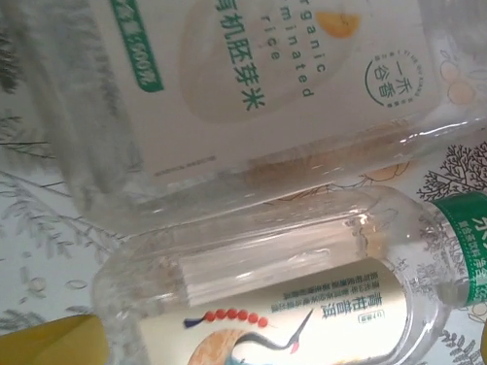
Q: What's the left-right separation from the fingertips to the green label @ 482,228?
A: 62 mm right
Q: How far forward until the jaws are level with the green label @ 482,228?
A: about 37 mm
